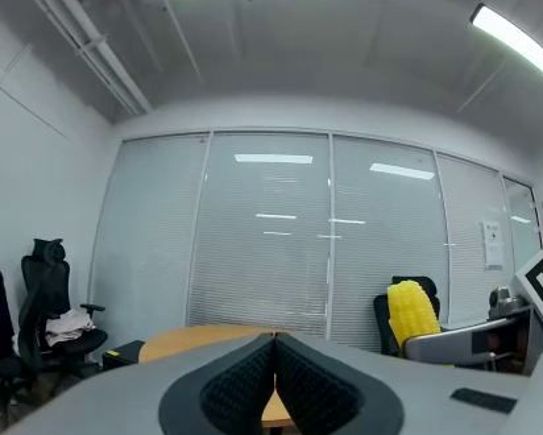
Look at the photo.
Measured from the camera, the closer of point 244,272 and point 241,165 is point 244,272.
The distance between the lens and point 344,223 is 1.46 m.
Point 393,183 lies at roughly 1.54 m from the camera.
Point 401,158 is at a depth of 1.61 m.
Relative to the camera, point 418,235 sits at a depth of 1.40 m.
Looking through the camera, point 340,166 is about 1.61 m away.
